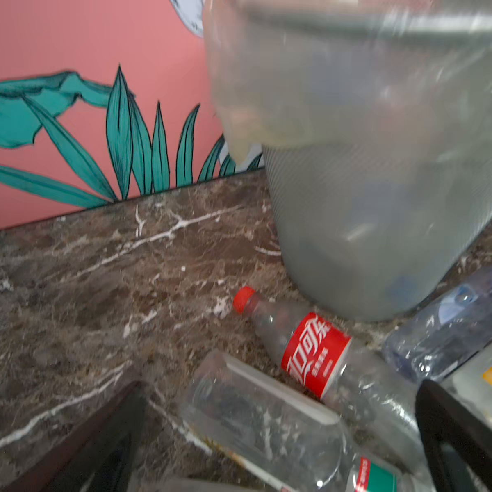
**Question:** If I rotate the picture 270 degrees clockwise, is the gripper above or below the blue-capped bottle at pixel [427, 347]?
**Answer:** below

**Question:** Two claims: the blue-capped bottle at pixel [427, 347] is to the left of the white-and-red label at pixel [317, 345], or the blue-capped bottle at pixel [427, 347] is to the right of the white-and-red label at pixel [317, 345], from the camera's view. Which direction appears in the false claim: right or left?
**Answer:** left

